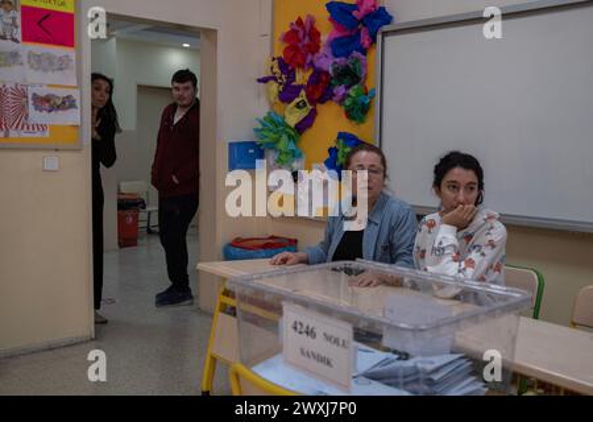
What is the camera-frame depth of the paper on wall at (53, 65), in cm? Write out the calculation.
Edges: (26, 66), (76, 66)
Actual size across the line of sight ~ 28.4 cm
Size in pixels = 76 - 26 = 50 px
Focal length ~ 600 px
Distance from the camera = focal length * actual size / size in pixels = 600 * 28.4 / 50 = 340.8 cm
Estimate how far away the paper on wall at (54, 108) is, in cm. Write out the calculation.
Edges: (28, 105), (80, 105)
Actual size across the line of sight ~ 29.7 cm
Size in pixels = 80 - 28 = 52 px
Distance from the camera = focal length * actual size / size in pixels = 600 * 29.7 / 52 = 342.7 cm
